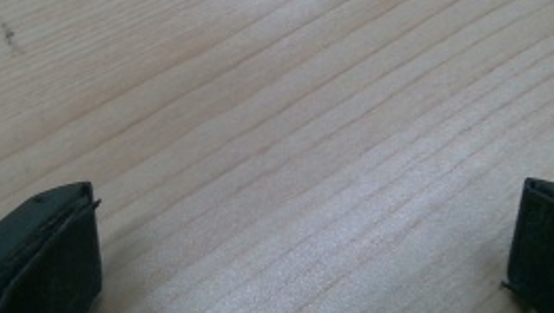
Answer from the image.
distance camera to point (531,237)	82 mm
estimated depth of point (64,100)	123 mm
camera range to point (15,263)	61 mm
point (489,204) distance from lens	108 mm
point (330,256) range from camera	101 mm
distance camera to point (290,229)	104 mm
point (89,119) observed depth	120 mm
